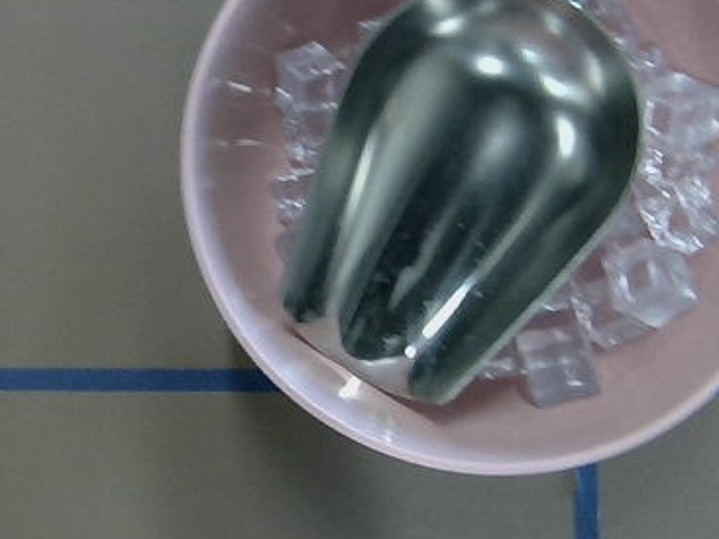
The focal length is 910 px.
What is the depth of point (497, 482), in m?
0.382
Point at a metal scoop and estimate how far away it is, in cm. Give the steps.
Location: (480, 152)
Edges: (404, 9), (638, 104)
Apparent span = sqrt((638 - 404)^2 + (104 - 9)^2) = 253 px
True span ≈ 8.1 cm
Depth = focal length * true span / apparent span = 910 * 8.1 / 253 = 29.1 cm
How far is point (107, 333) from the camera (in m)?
0.406
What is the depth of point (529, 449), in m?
0.297
